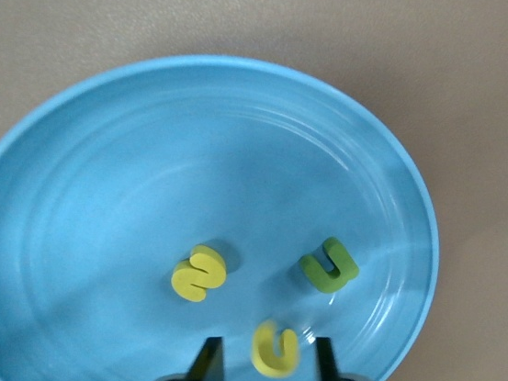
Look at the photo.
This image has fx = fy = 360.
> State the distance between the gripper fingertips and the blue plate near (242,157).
approx 9.1 cm
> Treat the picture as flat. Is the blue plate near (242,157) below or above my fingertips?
above
